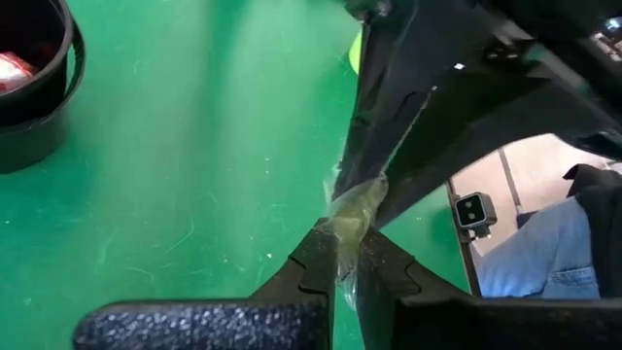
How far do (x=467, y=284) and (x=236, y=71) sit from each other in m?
0.435

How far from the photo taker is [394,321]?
0.059m

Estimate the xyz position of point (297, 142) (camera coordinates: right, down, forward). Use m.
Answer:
(-0.021, -0.046, 0.409)

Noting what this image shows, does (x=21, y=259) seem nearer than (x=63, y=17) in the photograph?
No

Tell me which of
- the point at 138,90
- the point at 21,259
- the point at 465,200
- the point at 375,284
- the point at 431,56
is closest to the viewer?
the point at 375,284

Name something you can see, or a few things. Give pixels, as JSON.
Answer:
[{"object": "clear candy wrapper", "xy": [342, 241]}]

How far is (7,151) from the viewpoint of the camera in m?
0.224

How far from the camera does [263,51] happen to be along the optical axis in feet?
1.479

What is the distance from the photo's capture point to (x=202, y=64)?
393 mm

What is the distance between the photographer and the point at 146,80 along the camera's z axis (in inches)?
13.77

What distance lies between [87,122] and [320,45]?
0.353 metres

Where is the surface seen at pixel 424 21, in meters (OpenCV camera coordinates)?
(0.030, -0.042, 0.084)

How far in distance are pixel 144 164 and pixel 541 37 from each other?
0.323m

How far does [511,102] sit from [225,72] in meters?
0.372

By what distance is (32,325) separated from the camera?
22.8cm

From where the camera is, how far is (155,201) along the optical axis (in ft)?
0.988

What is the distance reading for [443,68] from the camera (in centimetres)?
9.2

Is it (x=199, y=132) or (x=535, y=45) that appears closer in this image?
(x=535, y=45)
